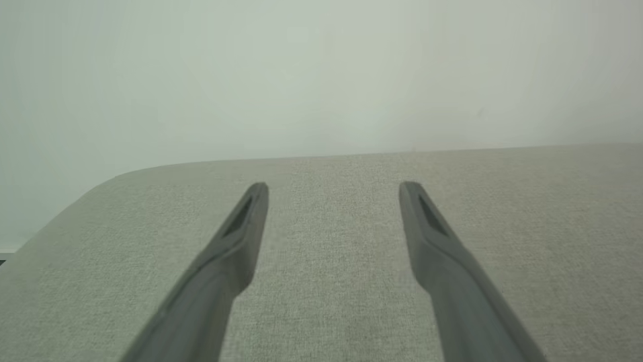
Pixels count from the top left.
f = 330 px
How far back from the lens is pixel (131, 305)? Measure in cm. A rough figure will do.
approx. 24cm
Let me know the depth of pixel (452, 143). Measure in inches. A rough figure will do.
approx. 24in
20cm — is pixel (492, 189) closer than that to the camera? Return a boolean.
false
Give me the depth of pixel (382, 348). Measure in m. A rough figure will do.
approx. 0.20m
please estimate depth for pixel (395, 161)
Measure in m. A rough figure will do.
approx. 0.41m
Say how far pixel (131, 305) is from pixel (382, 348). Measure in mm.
approx. 183mm
